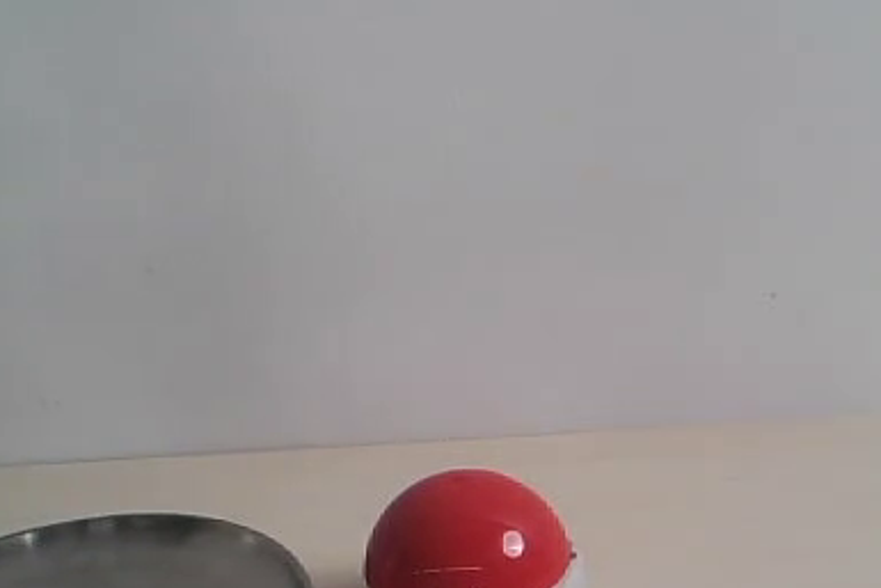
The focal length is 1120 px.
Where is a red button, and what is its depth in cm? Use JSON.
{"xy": [470, 543], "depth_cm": 46.5}
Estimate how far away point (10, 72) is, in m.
0.639
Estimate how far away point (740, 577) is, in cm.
53.2
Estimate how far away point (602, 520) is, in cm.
59.6
